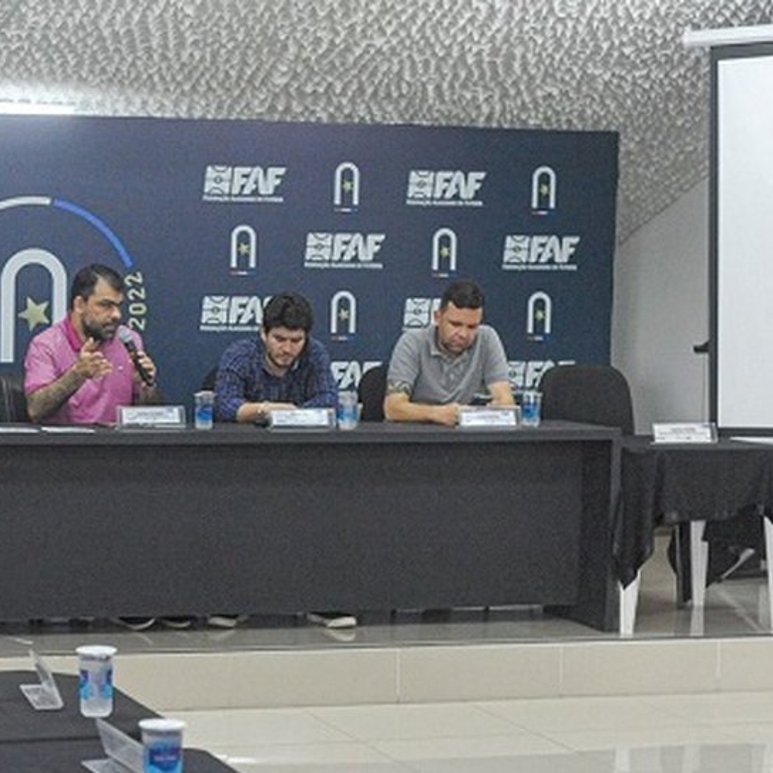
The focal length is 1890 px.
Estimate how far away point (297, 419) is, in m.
6.301
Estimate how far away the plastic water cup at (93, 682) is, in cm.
300.0
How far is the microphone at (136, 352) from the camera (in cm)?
662.1
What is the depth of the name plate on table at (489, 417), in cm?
646.9
